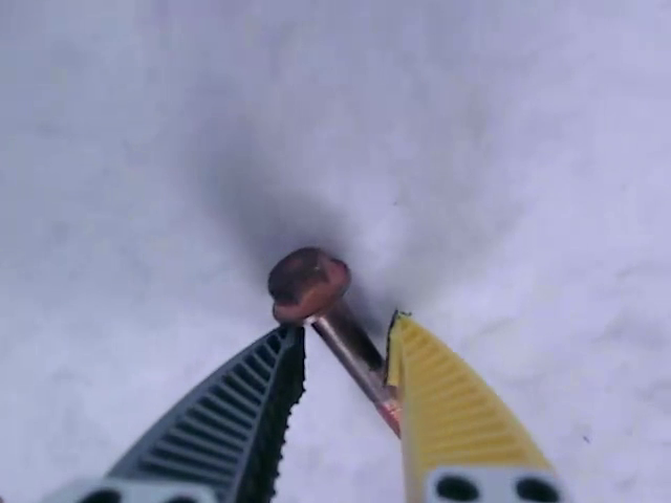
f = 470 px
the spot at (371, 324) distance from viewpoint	5.2 in
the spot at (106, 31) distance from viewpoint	4.1 in
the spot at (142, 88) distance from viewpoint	4.3 in
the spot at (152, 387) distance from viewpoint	5.8 in
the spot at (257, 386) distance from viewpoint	3.9 in
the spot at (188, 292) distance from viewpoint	5.2 in
